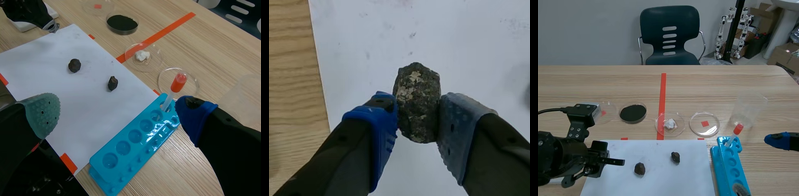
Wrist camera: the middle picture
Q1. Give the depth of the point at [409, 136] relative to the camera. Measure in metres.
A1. The camera is 0.144 m from the point at [409, 136].

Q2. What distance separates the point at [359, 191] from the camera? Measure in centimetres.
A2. Its depth is about 11.1 cm.

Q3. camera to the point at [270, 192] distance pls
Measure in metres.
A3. Its depth is about 0.168 m.

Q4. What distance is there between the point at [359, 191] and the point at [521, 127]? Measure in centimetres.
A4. Just about 10.5 cm.

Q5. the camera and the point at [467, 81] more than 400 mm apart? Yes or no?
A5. no

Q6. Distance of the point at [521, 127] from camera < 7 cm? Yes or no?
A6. no

